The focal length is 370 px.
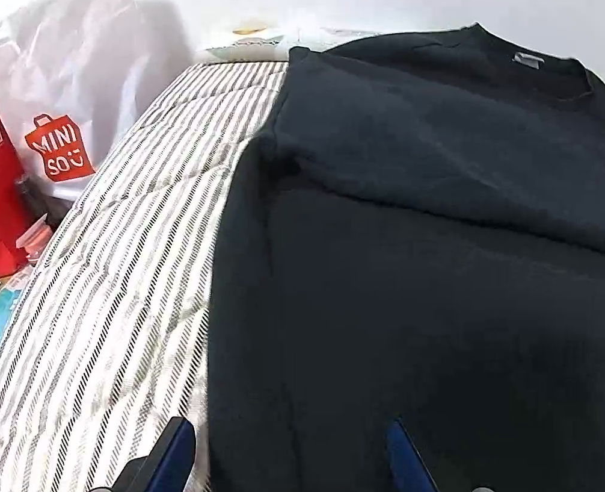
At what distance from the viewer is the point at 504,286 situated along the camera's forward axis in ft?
0.490

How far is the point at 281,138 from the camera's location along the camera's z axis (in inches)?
8.29

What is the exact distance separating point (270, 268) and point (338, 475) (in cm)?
8.8

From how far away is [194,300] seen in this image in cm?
15.5

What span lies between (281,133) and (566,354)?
0.189 metres

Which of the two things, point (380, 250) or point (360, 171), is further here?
point (360, 171)

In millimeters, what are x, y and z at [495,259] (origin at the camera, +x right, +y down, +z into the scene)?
(92, 3, 160)

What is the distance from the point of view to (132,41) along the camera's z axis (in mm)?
354

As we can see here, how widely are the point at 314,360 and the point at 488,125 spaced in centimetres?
24.5

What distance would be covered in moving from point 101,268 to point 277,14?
1.239 ft

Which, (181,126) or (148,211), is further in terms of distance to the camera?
(181,126)

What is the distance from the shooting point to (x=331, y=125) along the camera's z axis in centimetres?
21.3

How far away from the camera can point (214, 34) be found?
397 millimetres

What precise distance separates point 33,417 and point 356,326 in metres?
0.141

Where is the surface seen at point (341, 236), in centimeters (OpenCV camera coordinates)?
(1.8, -0.4, 17.0)

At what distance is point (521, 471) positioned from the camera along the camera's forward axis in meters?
0.096

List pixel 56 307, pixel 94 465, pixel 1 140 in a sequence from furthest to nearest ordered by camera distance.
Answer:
pixel 1 140 > pixel 56 307 > pixel 94 465

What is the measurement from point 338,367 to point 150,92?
40.6 centimetres

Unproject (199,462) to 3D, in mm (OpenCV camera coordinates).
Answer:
(-35, 72, 105)

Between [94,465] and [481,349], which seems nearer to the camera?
[94,465]

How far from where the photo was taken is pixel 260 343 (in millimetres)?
130

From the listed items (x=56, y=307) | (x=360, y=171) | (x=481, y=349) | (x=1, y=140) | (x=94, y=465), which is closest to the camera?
(x=94, y=465)

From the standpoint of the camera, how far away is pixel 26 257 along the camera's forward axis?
0.392 m
